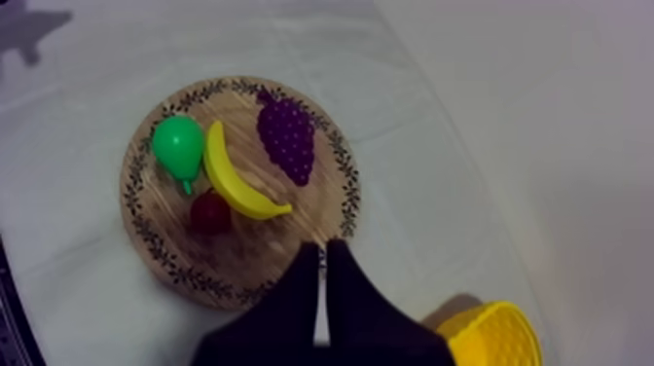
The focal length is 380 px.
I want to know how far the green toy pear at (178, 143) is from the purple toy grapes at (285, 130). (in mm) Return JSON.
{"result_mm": 129}
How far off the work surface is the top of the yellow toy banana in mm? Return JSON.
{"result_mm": 34}
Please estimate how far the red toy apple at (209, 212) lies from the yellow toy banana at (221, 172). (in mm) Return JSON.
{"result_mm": 50}
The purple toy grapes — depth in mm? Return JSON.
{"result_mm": 451}
